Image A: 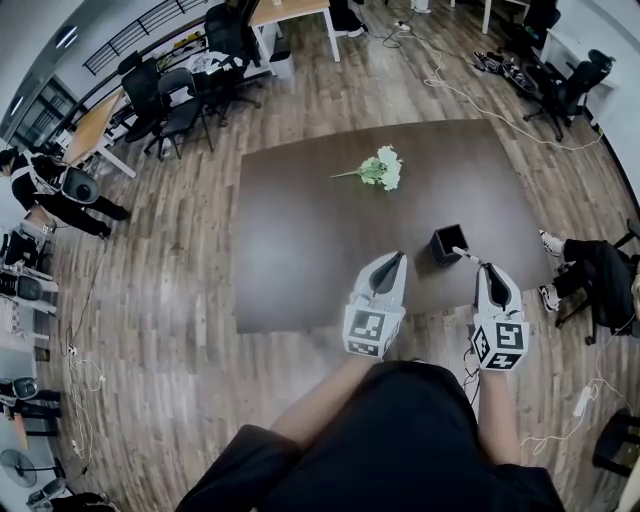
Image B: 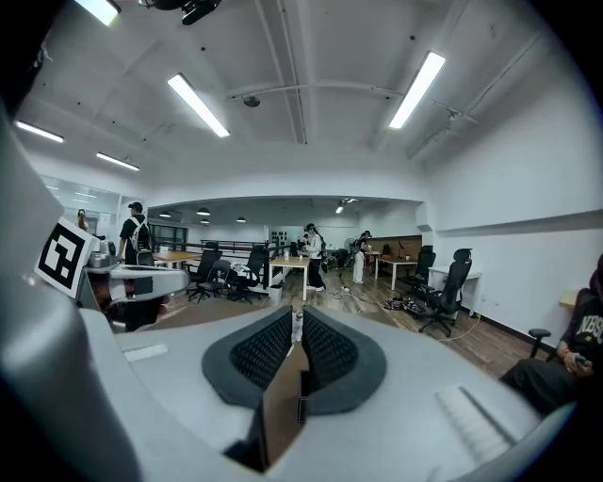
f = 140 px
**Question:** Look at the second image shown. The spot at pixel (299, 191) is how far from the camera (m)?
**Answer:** approximately 2.87 m

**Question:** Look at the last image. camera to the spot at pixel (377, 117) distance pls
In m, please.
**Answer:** approximately 1.96 m

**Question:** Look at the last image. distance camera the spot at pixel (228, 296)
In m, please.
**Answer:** approximately 2.56 m

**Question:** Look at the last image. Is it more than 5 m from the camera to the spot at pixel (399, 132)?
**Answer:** nope

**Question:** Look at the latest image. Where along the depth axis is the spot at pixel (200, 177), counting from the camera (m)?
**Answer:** approximately 3.12 m

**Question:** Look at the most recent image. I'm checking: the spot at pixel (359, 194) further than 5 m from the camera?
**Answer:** nope

